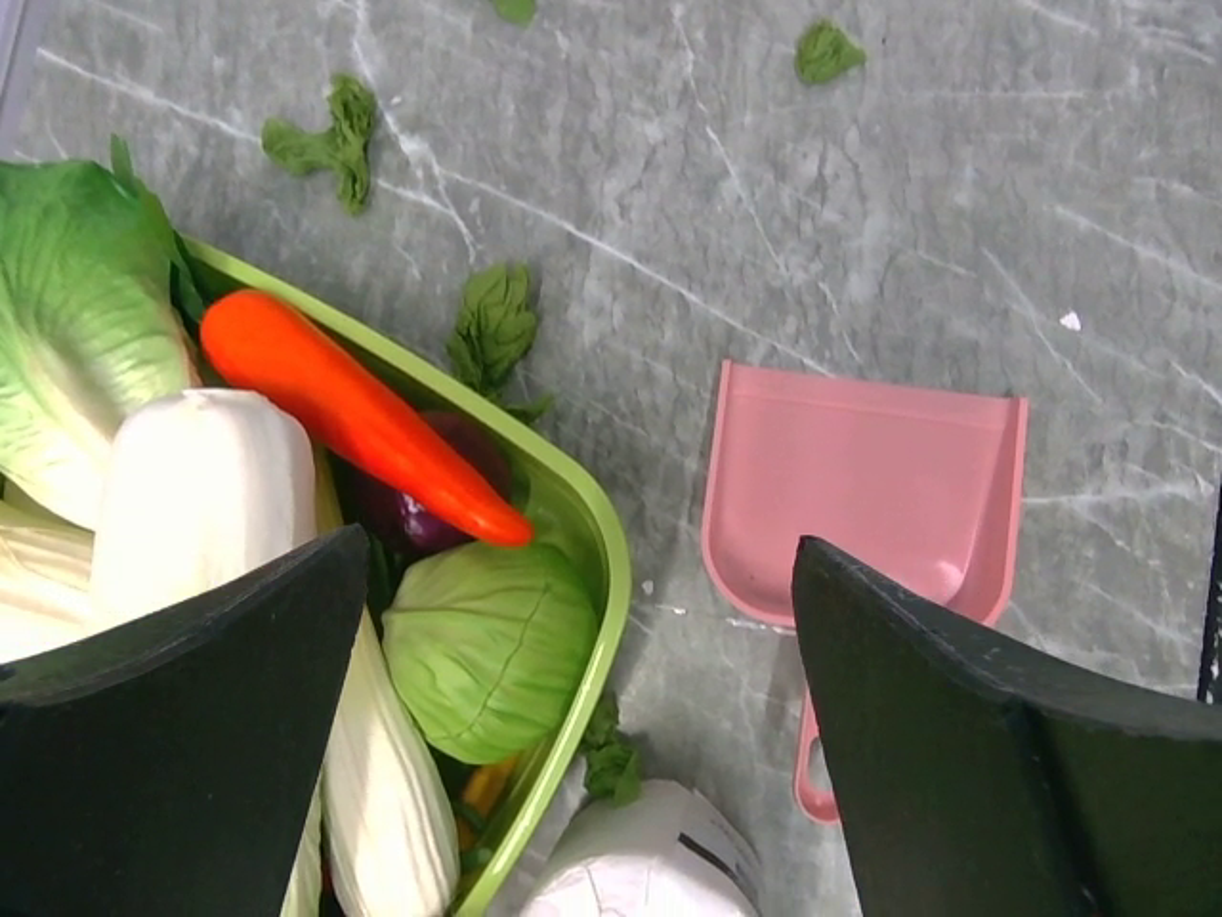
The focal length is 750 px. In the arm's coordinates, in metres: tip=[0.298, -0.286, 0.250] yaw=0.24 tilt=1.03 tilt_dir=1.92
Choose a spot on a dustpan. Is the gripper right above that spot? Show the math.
Dustpan: pixel (898, 472)
Where the gripper would land: (683, 564)
Error right in the image ≈ 0.106 m
Error up in the image ≈ 0.044 m
Image right, in the arm's axes = (cos(yaw), sin(yaw)) = (cos(0.24), sin(0.24)) = (0.971, 0.238)
Image up, in the arm's axes = (-sin(yaw), cos(yaw)) = (-0.238, 0.971)
Move = error right × image right + error up × image up = 0.106 × (0.971, 0.238) + 0.044 × (-0.238, 0.971) = (0.092, 0.068) m
Target = tip + move = (0.298, -0.286) + (0.092, 0.068) = (0.390, -0.218) m
Distance to move = √(0.092² + 0.068²) = 0.114 m
Lined up (within 0.02 m)? 0.114 ≥ 0.02, so no
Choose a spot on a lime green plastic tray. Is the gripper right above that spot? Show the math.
Lime green plastic tray: pixel (569, 491)
Where the gripper would land: (683, 564)
Error right in the image ≈ -0.043 m
Error up in the image ≈ 0.030 m
Image right, in the arm's axes = (cos(yaw), sin(yaw)) = (cos(0.24), sin(0.24)) = (0.971, 0.238)
Image up, in the arm's axes = (-sin(yaw), cos(yaw)) = (-0.238, 0.971)
Move = error right × image right + error up × image up = -0.043 × (0.971, 0.238) + 0.030 × (-0.238, 0.971) = (-0.049, 0.019) m
Target = tip + move = (0.298, -0.286) + (-0.049, 0.019) = (0.249, -0.267) m
Distance to move = √((-0.049)² + 0.019²) = 0.053 m
Lined up (within 0.02 m)? 0.053 ≥ 0.02, so no
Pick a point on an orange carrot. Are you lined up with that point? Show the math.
Orange carrot: pixel (264, 348)
Where the gripper would land: (683, 564)
Error right in the image ≈ -0.167 m
Error up in the image ≈ 0.087 m
Image right, in the arm's axes = (cos(yaw), sin(yaw)) = (cos(0.24), sin(0.24)) = (0.971, 0.238)
Image up, in the arm's axes = (-sin(yaw), cos(yaw)) = (-0.238, 0.971)
Move = error right × image right + error up × image up = -0.167 × (0.971, 0.238) + 0.087 × (-0.238, 0.971) = (-0.183, 0.045) m
Target = tip + move = (0.298, -0.286) + (-0.183, 0.045) = (0.115, -0.241) m
Distance to move = √((-0.183)² + 0.045²) = 0.188 m
Lined up (within 0.02 m)? 0.188 ≥ 0.02, so no
